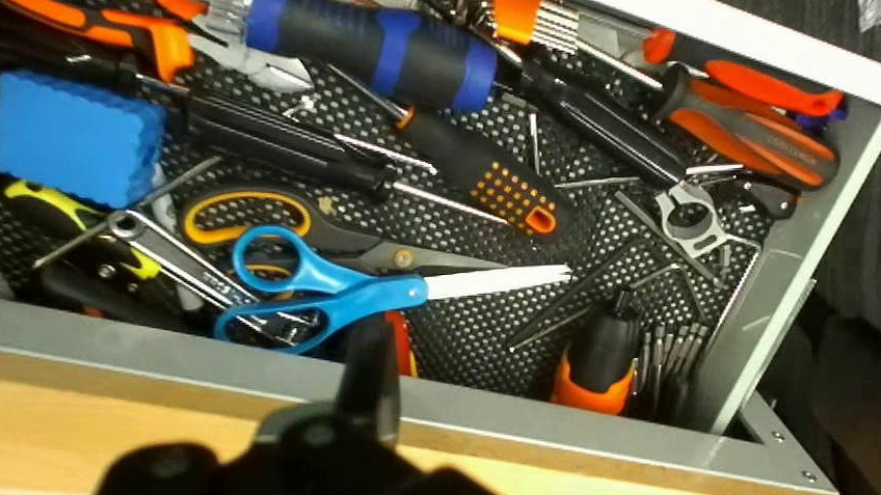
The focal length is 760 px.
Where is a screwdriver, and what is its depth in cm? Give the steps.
Pixel: (479, 167)
Endpoints: (350, 84), (568, 226)
Apparent size = √((568 − 350)² + (226 − 84)²) = 260 px
Physical size ≈ 15.5 cm
Depth = focal length × physical size ÷ apparent size = 760 × 15.5 ÷ 260 = 45.3 cm
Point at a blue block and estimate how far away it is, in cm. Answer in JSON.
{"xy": [77, 136], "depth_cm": 39.0}
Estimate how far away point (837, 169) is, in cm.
45.0
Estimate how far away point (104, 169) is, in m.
0.399
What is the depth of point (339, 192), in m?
0.452
